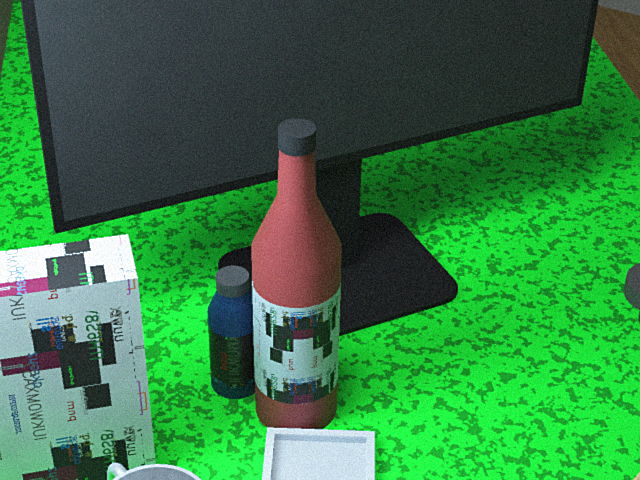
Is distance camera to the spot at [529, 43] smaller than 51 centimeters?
no
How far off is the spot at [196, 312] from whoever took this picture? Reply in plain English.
It's about 121.2 centimeters away.
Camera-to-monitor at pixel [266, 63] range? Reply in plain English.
Close to 106.4 centimeters.
